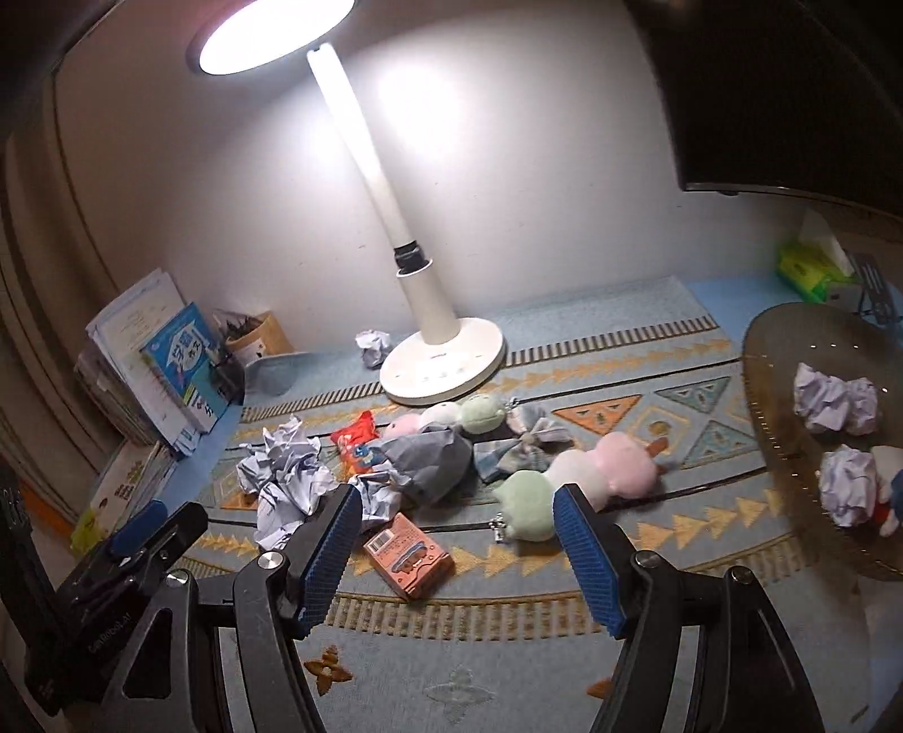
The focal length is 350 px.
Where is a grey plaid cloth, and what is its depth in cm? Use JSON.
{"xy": [543, 436], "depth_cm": 26.3}
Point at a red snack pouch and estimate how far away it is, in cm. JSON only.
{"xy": [353, 436], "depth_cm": 32.6}
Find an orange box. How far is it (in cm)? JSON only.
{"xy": [412, 563], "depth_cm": 21.1}
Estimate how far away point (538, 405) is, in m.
0.311
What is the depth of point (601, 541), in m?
0.079
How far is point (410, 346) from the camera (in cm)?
44.0
